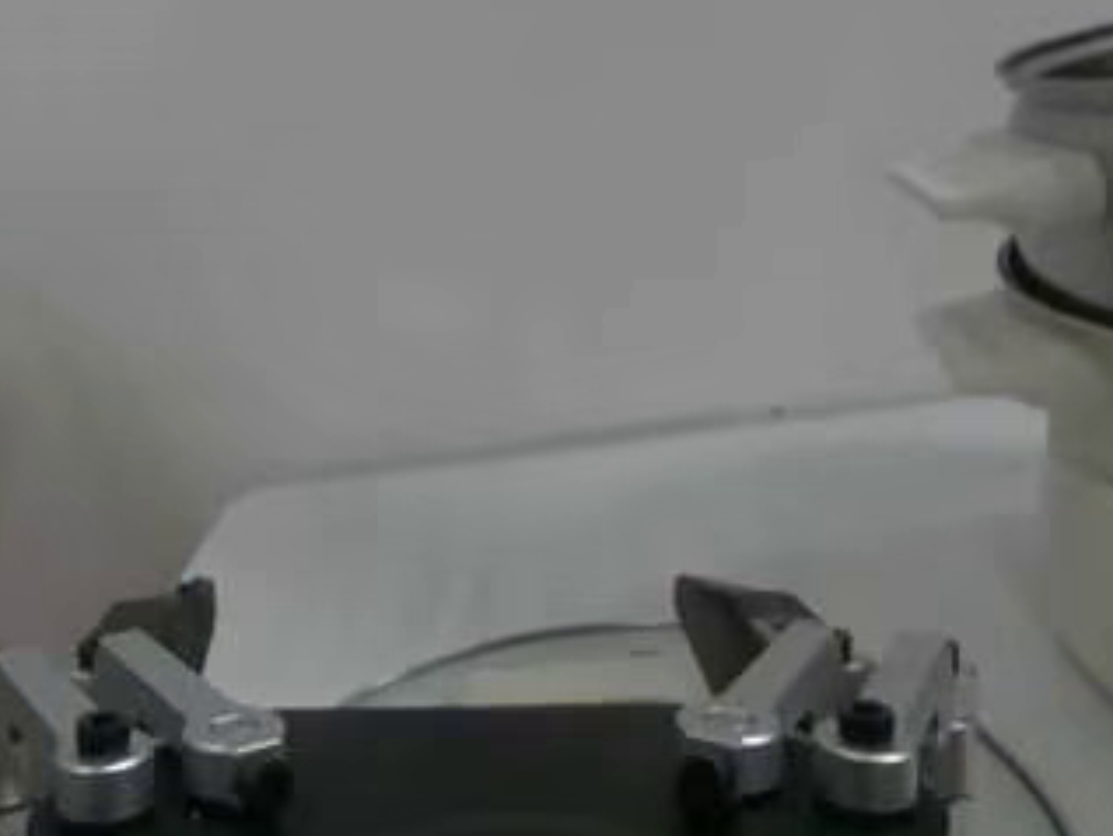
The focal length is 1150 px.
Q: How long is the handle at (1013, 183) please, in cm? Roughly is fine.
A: Around 7 cm.
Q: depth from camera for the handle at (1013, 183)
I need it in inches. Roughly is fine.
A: Around 14 in.
